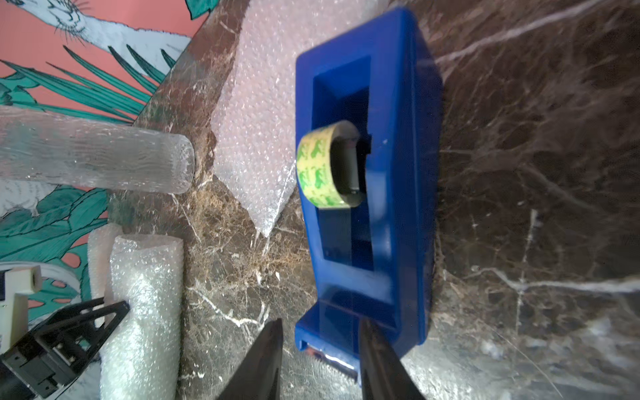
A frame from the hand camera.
How should the jaws travel relative to themselves to get to the blue tape dispenser at [380, 174]?
0.025 meters right; 0.058 meters up; 0.023 meters forward.

